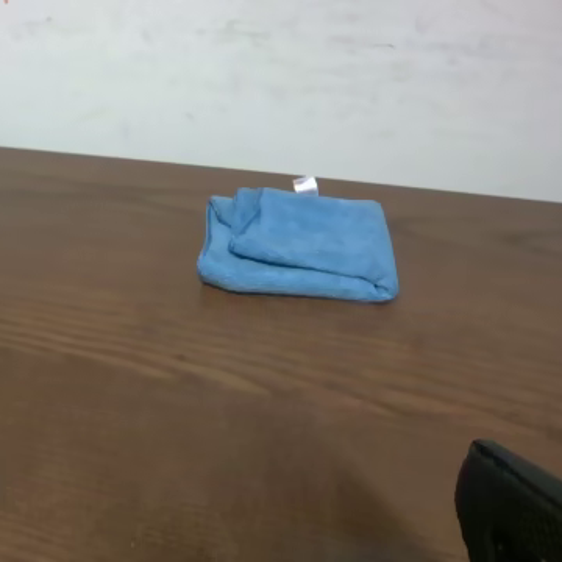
1. Is the folded blue cloth seen at (300, 247) leftwards compared to the claw? Yes or no?
no
2. How far forward is the folded blue cloth seen at (300, 247), measured from the fingertips along where the gripper points?
31.5 cm
